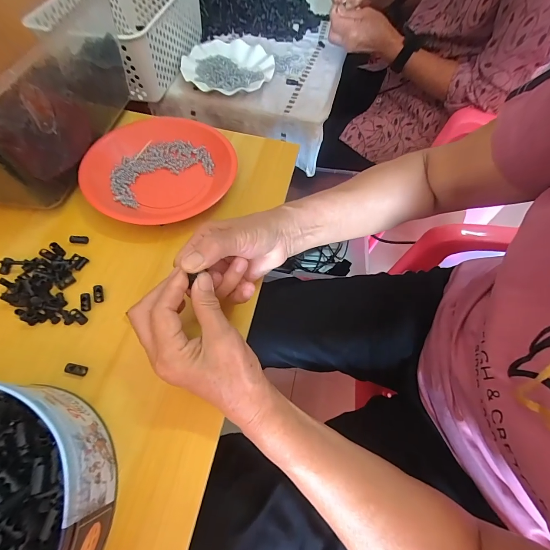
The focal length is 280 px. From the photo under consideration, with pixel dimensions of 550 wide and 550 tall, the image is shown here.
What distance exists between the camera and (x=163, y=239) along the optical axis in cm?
35.0

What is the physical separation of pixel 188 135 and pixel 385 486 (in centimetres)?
48.1

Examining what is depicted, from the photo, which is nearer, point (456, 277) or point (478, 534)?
point (478, 534)

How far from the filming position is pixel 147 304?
23.0cm

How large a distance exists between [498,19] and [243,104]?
1.436ft

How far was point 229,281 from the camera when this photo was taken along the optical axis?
10.62 inches

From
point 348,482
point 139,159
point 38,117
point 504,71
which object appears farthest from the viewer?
point 504,71

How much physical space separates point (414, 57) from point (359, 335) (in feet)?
1.797

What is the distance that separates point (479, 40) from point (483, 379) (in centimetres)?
62.5

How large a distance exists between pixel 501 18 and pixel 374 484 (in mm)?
680

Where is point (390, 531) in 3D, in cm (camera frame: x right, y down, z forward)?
(8.5, 18.8, 20.7)

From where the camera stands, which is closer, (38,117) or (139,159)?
(38,117)

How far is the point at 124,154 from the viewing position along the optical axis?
0.404 metres

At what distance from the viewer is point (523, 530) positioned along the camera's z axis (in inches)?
10.74

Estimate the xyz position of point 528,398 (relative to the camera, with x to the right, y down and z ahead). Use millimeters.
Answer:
(184, 90, 205)

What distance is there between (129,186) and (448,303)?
462 mm

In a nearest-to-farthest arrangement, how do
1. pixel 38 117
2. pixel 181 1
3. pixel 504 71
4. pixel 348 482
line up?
pixel 348 482 → pixel 38 117 → pixel 504 71 → pixel 181 1

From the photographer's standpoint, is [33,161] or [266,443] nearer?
[266,443]

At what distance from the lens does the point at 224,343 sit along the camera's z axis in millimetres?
222

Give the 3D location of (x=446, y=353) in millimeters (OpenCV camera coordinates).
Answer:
(208, 96, 342)

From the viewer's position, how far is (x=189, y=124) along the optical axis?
1.381ft

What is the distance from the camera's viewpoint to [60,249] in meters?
0.323

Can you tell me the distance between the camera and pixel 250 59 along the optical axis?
0.597 m
